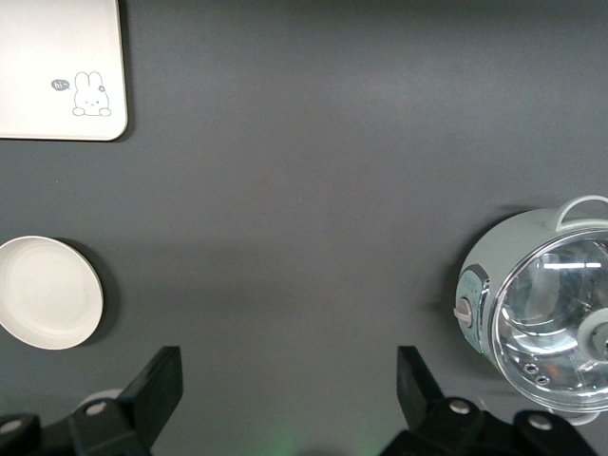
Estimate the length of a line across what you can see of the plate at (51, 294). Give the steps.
Actual span: about 19.2 cm
Edges: (51, 238), (51, 349)
Span in the image = 349 - 238 = 111 px
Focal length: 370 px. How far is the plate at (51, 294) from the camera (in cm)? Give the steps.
Distance = focal length * actual span / span in the image = 370 * 19.2 / 111 = 64.0 cm
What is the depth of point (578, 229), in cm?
42.2
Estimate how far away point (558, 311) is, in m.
0.532
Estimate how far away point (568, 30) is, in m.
0.490
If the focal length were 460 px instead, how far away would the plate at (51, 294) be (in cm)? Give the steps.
Distance = focal length * actual span / span in the image = 460 * 19.2 / 111 = 79.6 cm
